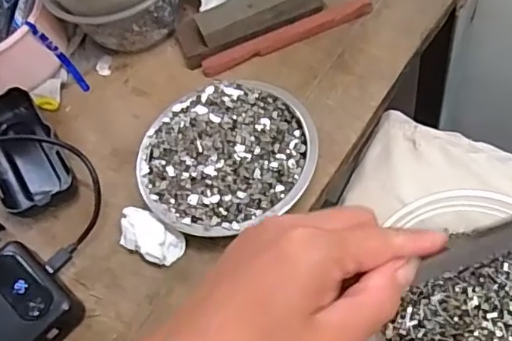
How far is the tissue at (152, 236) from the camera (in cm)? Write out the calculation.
Opposite edges: (121, 213), (185, 251)
Physical span ~ 5.0 cm
Apparent span = sqrt((185 - 121)**2 + (251 - 213)**2) = 74 px
Focal length ~ 540 px
Distance from the camera = focal length * physical span / apparent span = 540 * 5.0 / 74 = 36.5 cm
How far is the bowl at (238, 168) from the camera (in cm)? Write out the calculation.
Opposite edges: (135, 161), (317, 161)
Physical span ~ 12.8 cm
Apparent span = 317 - 135 = 182 px
Distance from the camera = focal length * physical span / apparent span = 540 * 12.8 / 182 = 38.0 cm
